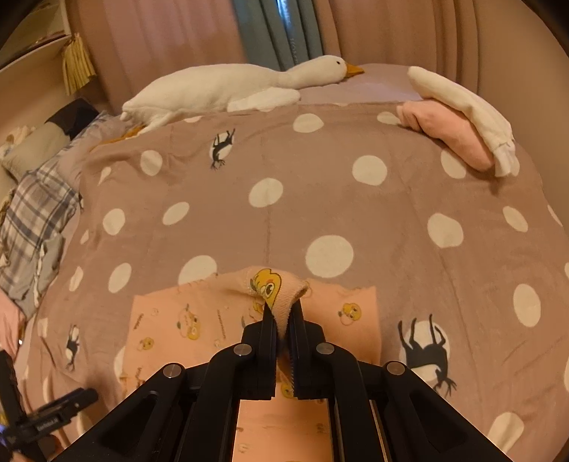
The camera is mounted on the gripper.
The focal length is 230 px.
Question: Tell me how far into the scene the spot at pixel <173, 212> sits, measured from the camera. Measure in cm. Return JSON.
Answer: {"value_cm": 45.8}

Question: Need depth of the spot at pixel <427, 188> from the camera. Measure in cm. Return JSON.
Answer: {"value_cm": 35.4}

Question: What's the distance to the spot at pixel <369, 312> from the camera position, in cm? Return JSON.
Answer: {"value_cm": 23.6}

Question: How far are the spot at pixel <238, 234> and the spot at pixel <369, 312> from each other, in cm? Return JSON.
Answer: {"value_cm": 24.0}

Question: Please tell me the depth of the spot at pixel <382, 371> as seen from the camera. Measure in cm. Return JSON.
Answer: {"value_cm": 6.2}

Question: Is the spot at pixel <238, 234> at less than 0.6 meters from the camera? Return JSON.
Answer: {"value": true}

